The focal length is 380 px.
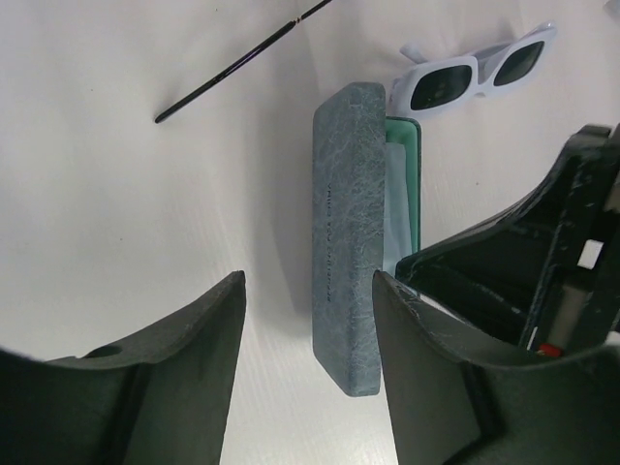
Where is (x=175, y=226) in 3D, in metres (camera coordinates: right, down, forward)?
(-0.085, -0.006, 0.232)

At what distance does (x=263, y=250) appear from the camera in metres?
0.252

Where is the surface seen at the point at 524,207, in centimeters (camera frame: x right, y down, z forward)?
(8.9, -1.2, 15.9)

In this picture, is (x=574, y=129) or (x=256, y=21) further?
(x=574, y=129)

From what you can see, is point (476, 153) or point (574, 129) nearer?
point (476, 153)

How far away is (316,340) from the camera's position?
0.238 m

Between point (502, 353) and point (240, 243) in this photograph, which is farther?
point (240, 243)

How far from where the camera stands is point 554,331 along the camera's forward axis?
0.508ft

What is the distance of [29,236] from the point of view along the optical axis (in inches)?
8.14

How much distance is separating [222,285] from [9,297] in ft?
0.512

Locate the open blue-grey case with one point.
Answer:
(347, 232)

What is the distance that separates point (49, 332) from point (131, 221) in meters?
0.077

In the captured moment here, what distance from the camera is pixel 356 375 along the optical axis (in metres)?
0.190

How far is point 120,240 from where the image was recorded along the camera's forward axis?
0.730 feet

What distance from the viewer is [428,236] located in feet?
0.969

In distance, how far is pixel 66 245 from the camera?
0.213 meters

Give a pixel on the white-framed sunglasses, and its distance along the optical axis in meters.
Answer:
[479,74], 0.285 meters

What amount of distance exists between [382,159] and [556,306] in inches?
3.89

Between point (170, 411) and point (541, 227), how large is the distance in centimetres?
15.4
